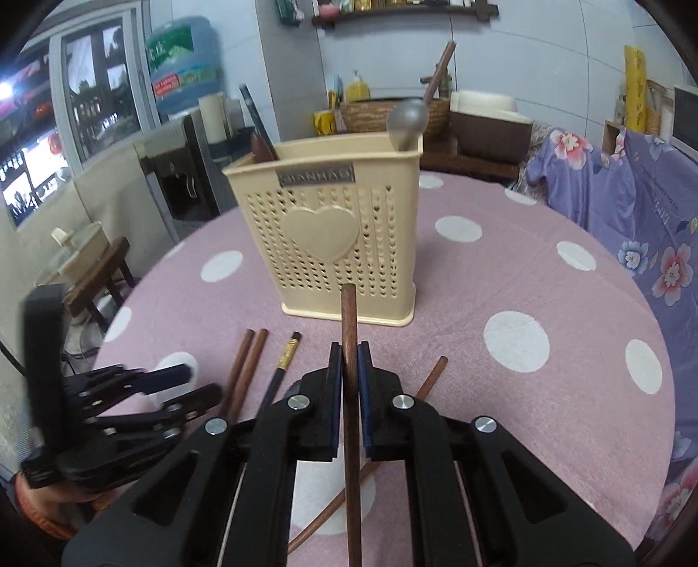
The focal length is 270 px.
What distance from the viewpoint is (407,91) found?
0.903m

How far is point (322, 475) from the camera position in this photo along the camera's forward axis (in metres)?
0.150

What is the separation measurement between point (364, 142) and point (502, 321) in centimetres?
20.6

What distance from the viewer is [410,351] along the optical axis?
0.721 ft

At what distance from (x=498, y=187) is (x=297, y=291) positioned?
1.476 feet

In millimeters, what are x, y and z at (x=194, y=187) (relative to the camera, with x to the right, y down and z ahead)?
(-560, -346, 818)

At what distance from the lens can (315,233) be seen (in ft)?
0.633

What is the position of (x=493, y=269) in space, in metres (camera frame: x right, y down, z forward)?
(0.170, -0.015, 0.282)

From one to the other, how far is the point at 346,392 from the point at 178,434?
0.103 meters

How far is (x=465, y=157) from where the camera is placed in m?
0.619

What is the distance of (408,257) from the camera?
19.4cm

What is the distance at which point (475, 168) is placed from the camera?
2.028ft

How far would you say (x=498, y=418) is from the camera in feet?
0.525

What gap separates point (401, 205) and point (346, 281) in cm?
8.4

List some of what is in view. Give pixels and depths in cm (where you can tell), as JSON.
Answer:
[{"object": "purple floral cloth", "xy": [633, 227]}, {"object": "ladle", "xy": [408, 120], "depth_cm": 17.1}, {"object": "cream perforated utensil holder", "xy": [336, 244], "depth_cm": 19.6}, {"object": "wooden stool", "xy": [96, 275]}, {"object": "brown chopstick", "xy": [350, 393], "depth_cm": 10.6}]

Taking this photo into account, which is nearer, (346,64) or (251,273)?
(251,273)

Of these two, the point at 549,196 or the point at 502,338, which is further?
the point at 549,196
